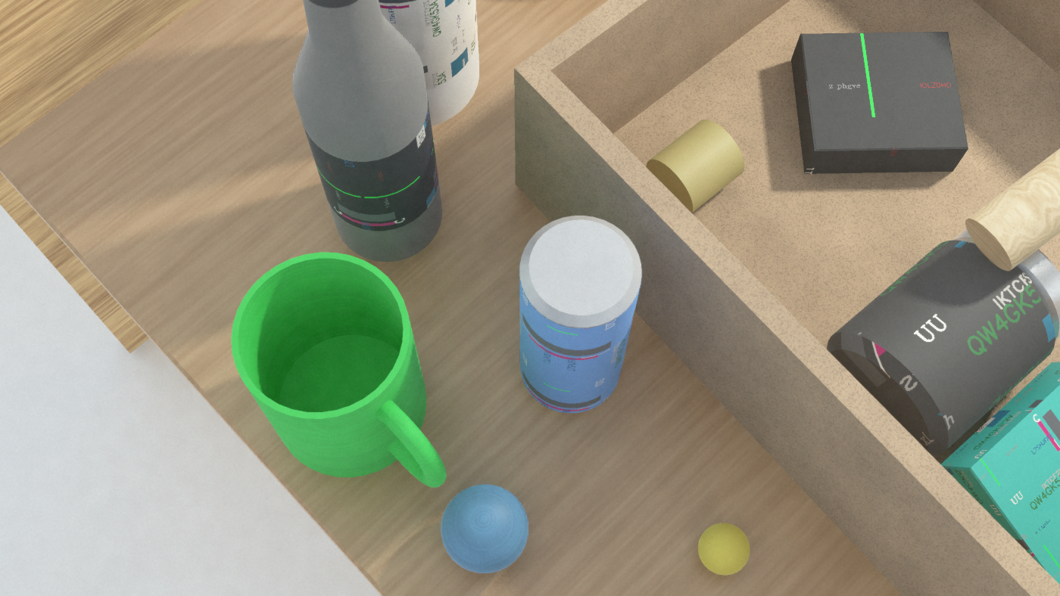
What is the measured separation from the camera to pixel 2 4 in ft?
3.177

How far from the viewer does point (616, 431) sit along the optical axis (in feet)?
2.127

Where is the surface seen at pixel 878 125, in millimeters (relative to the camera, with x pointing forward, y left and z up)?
(682, -191, 94)

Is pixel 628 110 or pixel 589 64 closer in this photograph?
pixel 589 64

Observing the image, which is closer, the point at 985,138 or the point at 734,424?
the point at 734,424

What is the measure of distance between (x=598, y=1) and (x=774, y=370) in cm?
28.7

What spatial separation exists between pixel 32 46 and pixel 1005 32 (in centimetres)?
74.8

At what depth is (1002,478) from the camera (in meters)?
0.590

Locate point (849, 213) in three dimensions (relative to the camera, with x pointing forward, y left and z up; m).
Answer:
(0.693, -0.178, 0.047)

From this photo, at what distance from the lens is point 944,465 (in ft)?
1.997

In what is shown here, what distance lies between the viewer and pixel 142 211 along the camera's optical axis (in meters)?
0.694

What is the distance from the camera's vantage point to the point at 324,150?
578 mm

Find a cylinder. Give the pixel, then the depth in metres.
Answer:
(698,163), 0.663 metres

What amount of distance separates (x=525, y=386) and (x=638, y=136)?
16.4 centimetres

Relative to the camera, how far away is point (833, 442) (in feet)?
1.854

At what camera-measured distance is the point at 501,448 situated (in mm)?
644

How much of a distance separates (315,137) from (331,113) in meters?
0.027

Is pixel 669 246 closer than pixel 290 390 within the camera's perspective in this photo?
Yes

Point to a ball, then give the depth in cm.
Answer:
(724, 548), 60.1 cm
